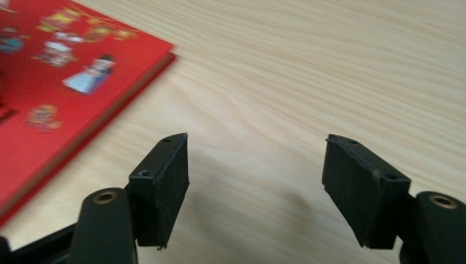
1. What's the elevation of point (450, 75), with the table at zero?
Measured up from the table, point (450, 75) is at 0mm.
